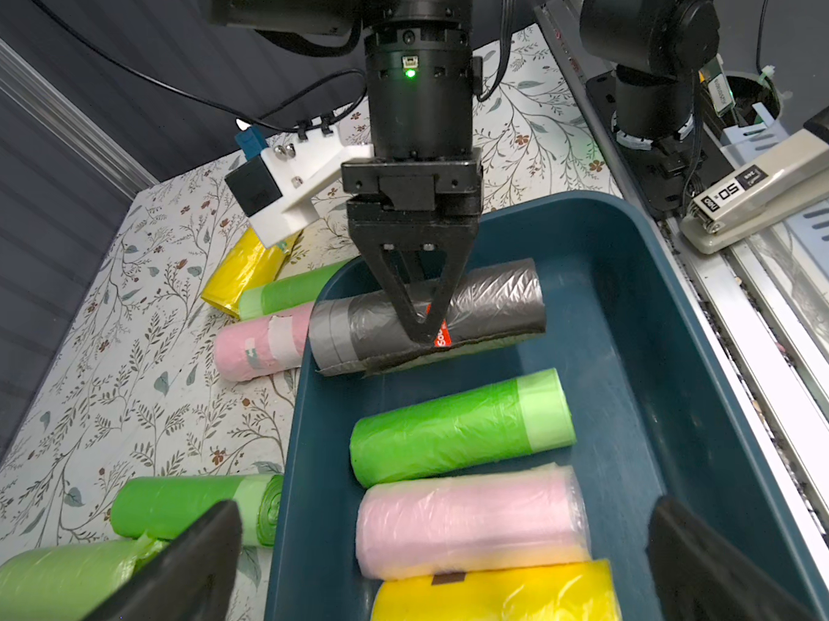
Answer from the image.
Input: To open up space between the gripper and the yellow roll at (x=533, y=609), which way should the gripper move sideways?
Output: left
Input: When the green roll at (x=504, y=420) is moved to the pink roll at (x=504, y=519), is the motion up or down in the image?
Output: down
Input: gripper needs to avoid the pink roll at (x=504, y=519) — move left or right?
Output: left
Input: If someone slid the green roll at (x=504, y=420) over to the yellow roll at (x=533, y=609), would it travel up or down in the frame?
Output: down
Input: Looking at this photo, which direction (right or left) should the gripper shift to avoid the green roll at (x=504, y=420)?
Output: left
